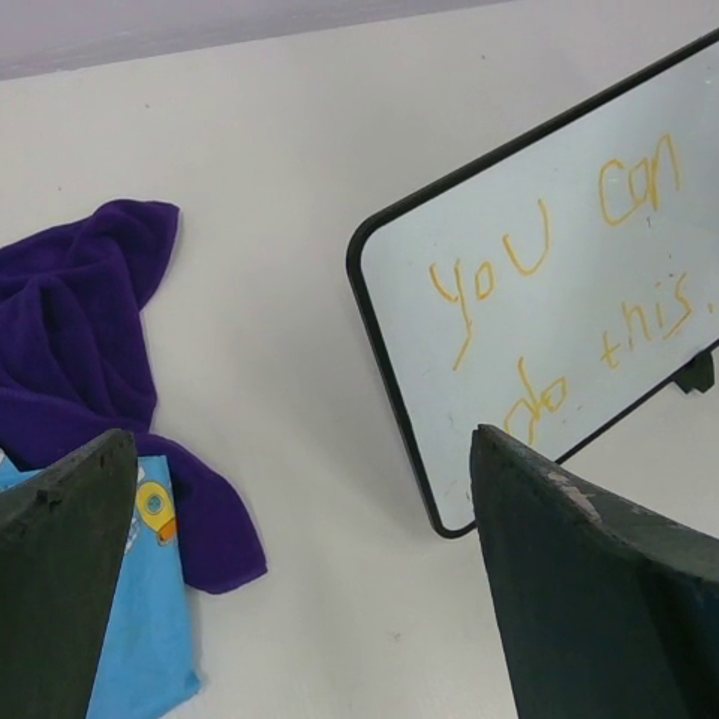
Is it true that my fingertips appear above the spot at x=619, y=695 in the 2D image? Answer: Yes.
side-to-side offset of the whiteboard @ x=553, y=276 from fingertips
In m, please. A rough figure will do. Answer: Probably 0.13 m right.
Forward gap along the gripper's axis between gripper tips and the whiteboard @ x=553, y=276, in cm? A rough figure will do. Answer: Around 18 cm to go.
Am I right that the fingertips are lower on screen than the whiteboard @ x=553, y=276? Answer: Yes.
